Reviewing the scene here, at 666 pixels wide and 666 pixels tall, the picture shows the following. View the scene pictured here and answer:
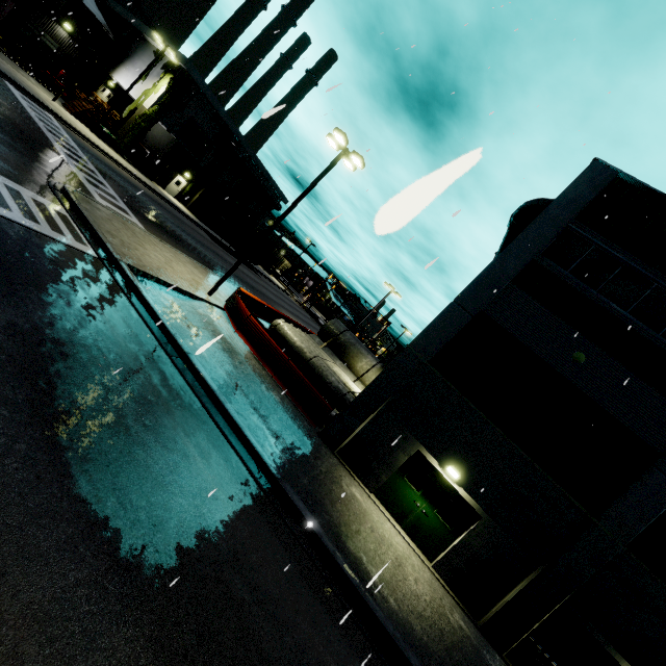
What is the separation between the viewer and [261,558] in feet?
20.2

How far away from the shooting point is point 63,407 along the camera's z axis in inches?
213

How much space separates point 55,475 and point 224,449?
374cm

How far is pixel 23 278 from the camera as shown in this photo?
7145mm

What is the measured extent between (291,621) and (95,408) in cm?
496

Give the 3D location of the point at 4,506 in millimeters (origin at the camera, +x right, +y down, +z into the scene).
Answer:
(-3726, 1966, 3779)

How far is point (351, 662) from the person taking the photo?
586cm

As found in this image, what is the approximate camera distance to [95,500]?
4.62 m

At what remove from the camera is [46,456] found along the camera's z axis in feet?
15.0

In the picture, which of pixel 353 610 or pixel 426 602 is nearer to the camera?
pixel 353 610

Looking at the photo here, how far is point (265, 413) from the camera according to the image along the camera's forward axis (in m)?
11.8

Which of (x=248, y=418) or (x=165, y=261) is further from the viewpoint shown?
(x=165, y=261)

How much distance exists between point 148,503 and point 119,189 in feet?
73.6

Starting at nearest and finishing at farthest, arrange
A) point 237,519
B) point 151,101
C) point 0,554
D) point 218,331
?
1. point 0,554
2. point 237,519
3. point 218,331
4. point 151,101

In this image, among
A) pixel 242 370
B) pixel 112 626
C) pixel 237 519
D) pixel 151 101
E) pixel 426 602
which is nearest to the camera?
pixel 112 626

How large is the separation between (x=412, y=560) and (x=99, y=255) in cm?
1435

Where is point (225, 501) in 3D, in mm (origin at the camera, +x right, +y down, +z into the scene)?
(-2129, 3322, 6582)

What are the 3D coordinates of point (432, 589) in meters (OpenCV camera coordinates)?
(3.11, 8.02, 10.41)

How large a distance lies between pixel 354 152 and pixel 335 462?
13724 millimetres

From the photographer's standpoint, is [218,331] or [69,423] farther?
[218,331]

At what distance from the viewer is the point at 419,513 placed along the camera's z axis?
1221 centimetres

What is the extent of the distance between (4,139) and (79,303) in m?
10.2

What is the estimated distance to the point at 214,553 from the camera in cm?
545
